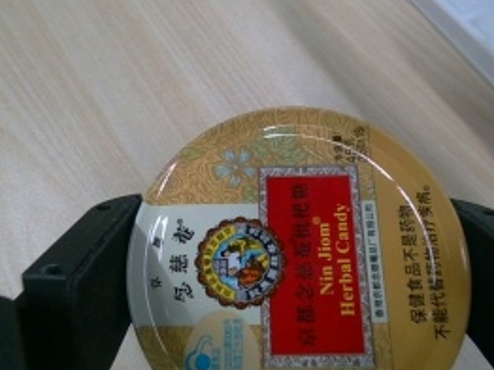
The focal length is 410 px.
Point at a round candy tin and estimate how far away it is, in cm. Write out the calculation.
Pixel: (300, 280)
Edges: (131, 260), (464, 260)
Apparent size = 464 − 131 = 333 px
Actual size ≈ 6.3 cm
Depth = focal length × actual size / apparent size = 410 × 6.3 / 333 = 7.8 cm
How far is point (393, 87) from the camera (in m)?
0.15
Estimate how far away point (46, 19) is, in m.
0.16
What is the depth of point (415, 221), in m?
0.08
